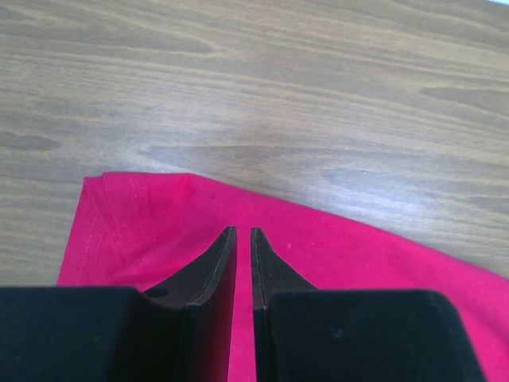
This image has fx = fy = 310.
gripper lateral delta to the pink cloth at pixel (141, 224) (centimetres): left 6.9
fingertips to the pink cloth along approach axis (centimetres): 3.5
